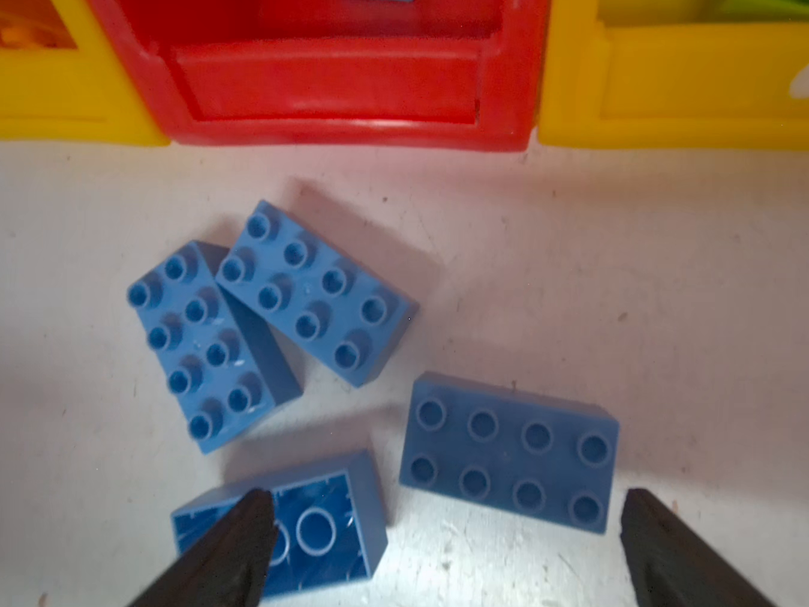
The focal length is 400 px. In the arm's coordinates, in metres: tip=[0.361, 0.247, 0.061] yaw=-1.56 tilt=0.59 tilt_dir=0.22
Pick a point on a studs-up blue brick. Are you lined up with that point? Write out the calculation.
Studs-up blue brick: pixel (511, 451)
Going straight down, the gripper lands at: (464, 468)
Error right in the picture ≈ 0.014 m
Error up in the picture ≈ 0.005 m
Picture right, in the arm's axes = (cos(yaw), sin(yaw)) = (cos(-1.56), sin(-1.56)) = (0.011, -1.000)
Picture up, in the arm's axes = (-sin(yaw), cos(yaw)) = (1.000, 0.011)
Move = error right * picture right + error up * picture up = 0.014 * (0.011, -1.000) + 0.005 * (1.000, 0.011) = (0.005, -0.014) m
New position = tip + move = (0.361, 0.247) + (0.005, -0.014) = (0.366, 0.233) m
Distance to move = sqrt(0.005^2 + (-0.014)^2) = 0.015 m
Lined up (within 0.02 m)? 0.015 < 0.02, so yes
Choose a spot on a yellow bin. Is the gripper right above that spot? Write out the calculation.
Yellow bin: pixel (655, 76)
Going straight down, the gripper lands at: (464, 468)
Error right in the picture ≈ 0.053 m
Error up in the picture ≈ 0.102 m
Picture right, in the arm's axes = (cos(yaw), sin(yaw)) = (cos(-1.56), sin(-1.56)) = (0.011, -1.000)
Picture up, in the arm's axes = (-sin(yaw), cos(yaw)) = (1.000, 0.011)
Move = error right * picture right + error up * picture up = 0.053 * (0.011, -1.000) + 0.102 * (1.000, 0.011) = (0.103, -0.052) m
New position = tip + move = (0.361, 0.247) + (0.103, -0.052) = (0.464, 0.195) m
Distance to move = sqrt(0.103^2 + (-0.052)^2) = 0.115 m
Lined up (within 0.02 m)? 0.115 >= 0.02, so no
